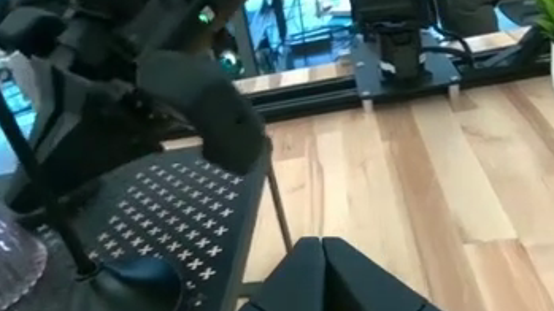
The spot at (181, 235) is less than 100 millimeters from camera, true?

No.

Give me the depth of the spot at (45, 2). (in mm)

Approx. 237 millimeters.

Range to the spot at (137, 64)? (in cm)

Approx. 23.5 centimeters.

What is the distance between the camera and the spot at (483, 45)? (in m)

Approx. 0.760 meters.

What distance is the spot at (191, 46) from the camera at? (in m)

Approx. 0.280 meters.

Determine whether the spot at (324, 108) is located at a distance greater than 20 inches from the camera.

Yes.

